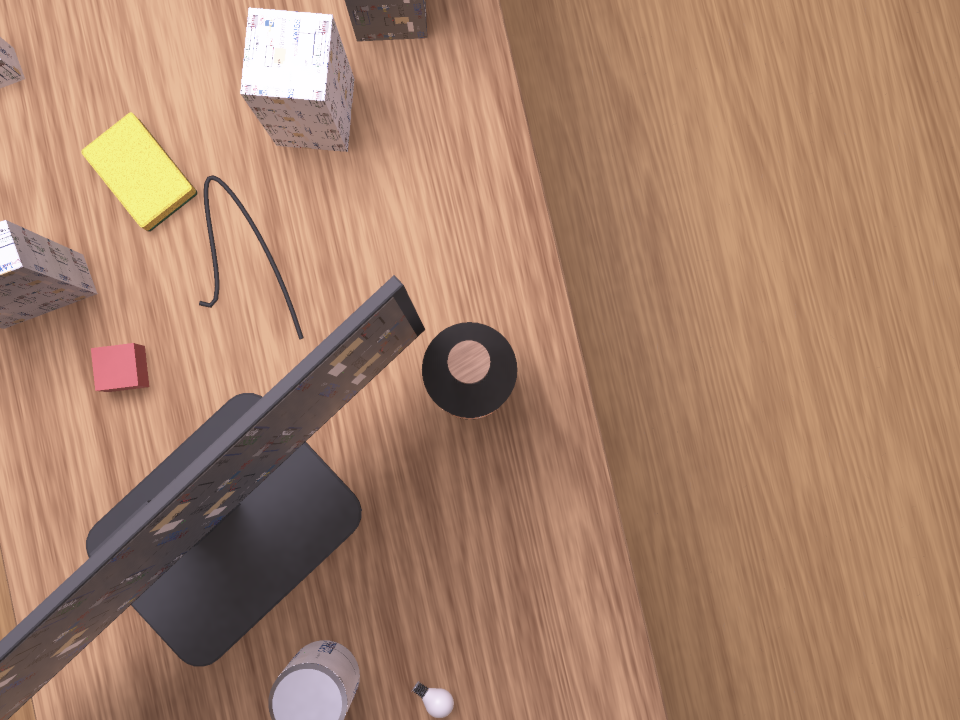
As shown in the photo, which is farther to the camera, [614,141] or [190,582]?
[614,141]

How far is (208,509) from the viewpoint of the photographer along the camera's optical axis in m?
0.886

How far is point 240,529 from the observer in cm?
115.8

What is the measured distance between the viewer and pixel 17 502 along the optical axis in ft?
3.832

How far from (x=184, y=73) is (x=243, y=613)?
513mm

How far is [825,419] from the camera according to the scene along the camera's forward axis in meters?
1.815

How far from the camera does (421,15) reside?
1.128 m

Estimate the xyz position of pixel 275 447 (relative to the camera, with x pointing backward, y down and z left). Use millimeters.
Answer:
(-892, 63, 146)

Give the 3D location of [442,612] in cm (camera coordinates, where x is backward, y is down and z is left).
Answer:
(-116.4, 23.6, 3.5)

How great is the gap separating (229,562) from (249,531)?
0.111 feet

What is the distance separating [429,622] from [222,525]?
21.2 centimetres

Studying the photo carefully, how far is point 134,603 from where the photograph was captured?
3.784ft

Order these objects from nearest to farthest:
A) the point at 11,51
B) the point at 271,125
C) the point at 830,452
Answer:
1. the point at 271,125
2. the point at 11,51
3. the point at 830,452

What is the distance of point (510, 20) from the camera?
6.058ft

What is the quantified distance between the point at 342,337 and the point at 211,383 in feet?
1.616

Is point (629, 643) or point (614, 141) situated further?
point (614, 141)

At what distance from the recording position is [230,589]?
115.4 centimetres
